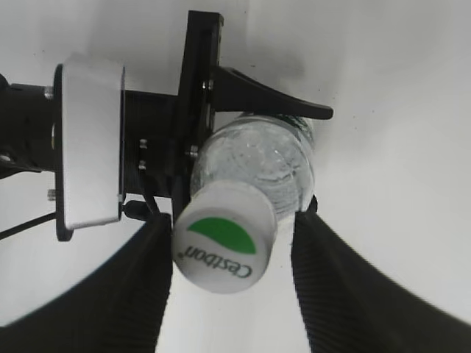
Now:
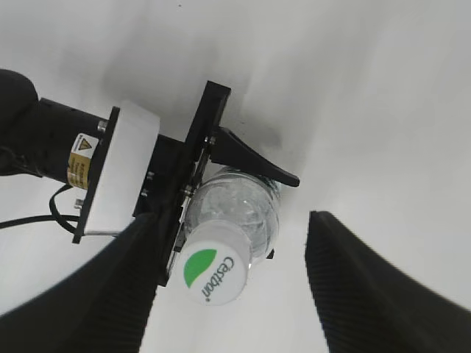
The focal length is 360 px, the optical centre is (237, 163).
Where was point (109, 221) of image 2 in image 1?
[92, 210]
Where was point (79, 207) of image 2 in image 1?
[54, 198]
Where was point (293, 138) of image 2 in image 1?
[317, 62]
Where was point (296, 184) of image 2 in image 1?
[330, 116]
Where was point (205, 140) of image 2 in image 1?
[203, 86]
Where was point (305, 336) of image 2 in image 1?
hidden
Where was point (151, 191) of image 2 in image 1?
[150, 162]
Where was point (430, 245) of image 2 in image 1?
out of view
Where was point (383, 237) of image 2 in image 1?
[453, 159]
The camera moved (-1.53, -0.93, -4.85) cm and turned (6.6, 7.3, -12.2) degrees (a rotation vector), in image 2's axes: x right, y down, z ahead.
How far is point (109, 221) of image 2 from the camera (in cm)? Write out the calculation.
In image 1: (92, 210)
Lens distortion: small
With the camera's turn undone = (92, 210) rotated by (-6.6, -7.3, 12.2) degrees = (21, 217)
Parallax in x = 21 - 109 = -88 px
Pixels from centre = 21 - 237 = -216 px
Depth = (focal length · move right - pixels from centre · move ahead) / parallax = (360 · (-1.53) - (-216) · (-4.85)) / (-88) = (-550.8 - 1047.6) / (-88) = -1598.4 / (-88) = 18.2 cm
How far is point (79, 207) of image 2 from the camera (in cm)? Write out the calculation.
In image 1: (54, 198)
Lens distortion: small
With the camera's turn undone = (54, 198) rotated by (-6.6, -7.3, 12.2) degrees = (-19, 196)
Parallax in x = -19 - 79 = -98 px
Pixels from centre = -19 - 237 = -256 px
Depth = (focal length · move right - pixels from centre · move ahead) / parallax = (360 · (-1.53) - (-256) · (-4.85)) / (-98) = (-550.8 - 1241.6) / (-98) = -1792.4 / (-98) = 18.3 cm
